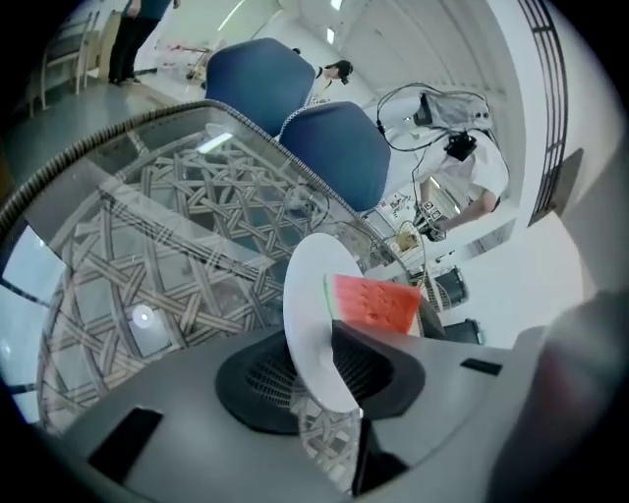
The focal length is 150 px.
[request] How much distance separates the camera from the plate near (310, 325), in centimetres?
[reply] Maybe 9.4 centimetres.
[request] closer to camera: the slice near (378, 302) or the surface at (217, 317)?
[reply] That's the surface at (217, 317).
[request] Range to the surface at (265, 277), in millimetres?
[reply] Estimated at 118 millimetres.
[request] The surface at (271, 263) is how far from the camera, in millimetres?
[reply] It's roughly 128 millimetres from the lens.
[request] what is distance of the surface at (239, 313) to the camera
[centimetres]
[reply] 9.0 centimetres.
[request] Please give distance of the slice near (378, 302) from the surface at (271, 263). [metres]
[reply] 0.094 metres
